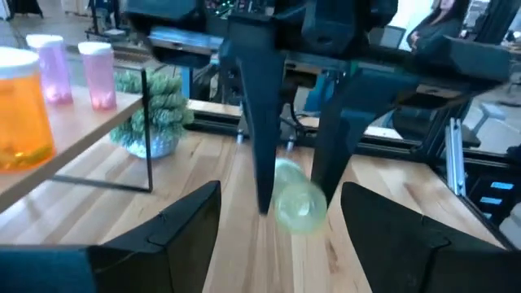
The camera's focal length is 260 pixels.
side shift to align with the bottle at (x=297, y=204) ... right by 0.006 m
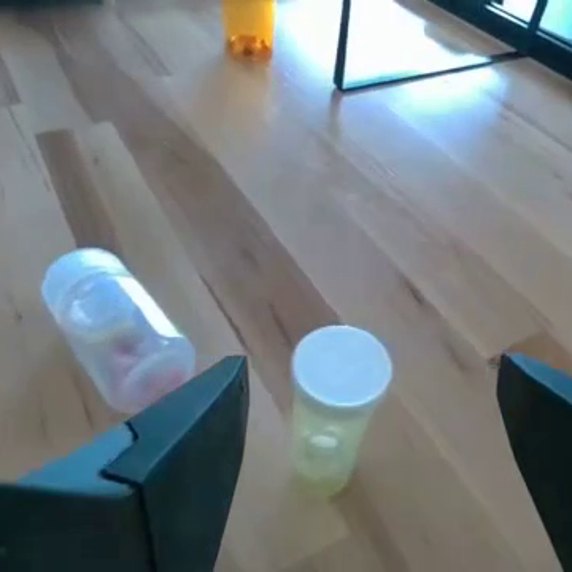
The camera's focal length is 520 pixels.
side shift to align with the yellow-green bottle at (x=336, y=404) ... left by 0.010 m
